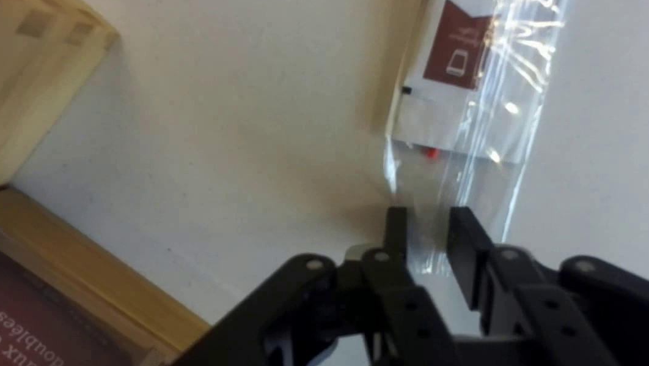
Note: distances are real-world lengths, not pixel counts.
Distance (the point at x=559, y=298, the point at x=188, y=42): 5.5 in
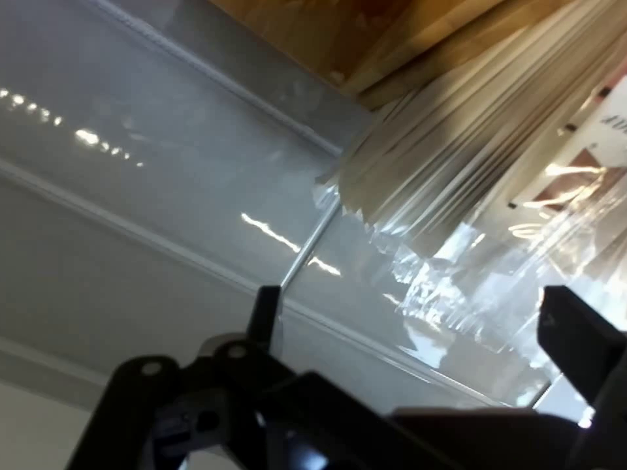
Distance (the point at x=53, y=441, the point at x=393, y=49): 11.7 in
